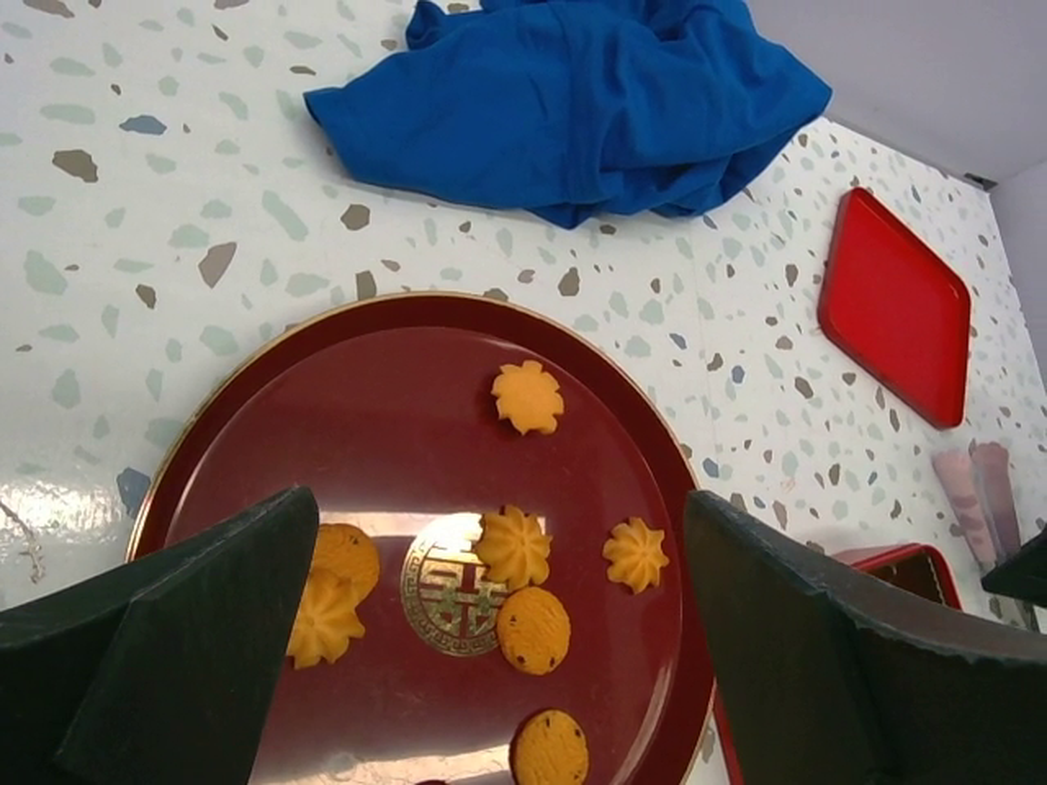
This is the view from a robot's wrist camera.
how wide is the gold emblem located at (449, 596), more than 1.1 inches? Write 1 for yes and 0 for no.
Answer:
1
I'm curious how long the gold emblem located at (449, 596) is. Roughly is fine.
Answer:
3 inches
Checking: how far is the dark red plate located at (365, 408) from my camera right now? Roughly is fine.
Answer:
13 inches
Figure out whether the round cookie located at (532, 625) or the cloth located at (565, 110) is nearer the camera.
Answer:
The round cookie
